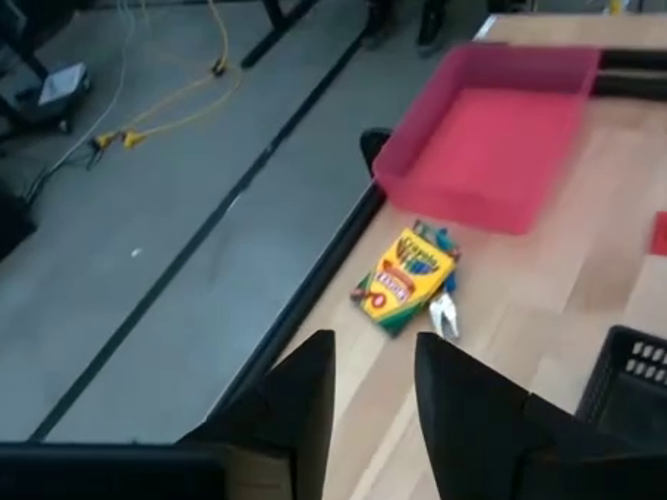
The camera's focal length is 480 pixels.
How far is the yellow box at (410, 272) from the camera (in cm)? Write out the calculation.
Real size ≈ 9.9 cm
Edge pixels: (372, 317), (433, 245)
Size in the image = √((433 - 372)² + (317 - 245)²) = 94 px
Distance = focal length × real size / size in the image = 480 × 9.9 / 94 = 50.6 cm
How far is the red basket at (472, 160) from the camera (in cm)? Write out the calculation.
Real size ≈ 20.0 cm
Edge pixels: (414, 103), (570, 151)
Size in the image = √((570 - 414)² + (151 - 103)²) = 163 px
Distance = focal length × real size / size in the image = 480 × 20.0 / 163 = 58.9 cm
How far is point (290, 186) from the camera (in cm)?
207.9
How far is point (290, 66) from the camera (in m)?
2.771
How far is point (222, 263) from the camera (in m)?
1.926
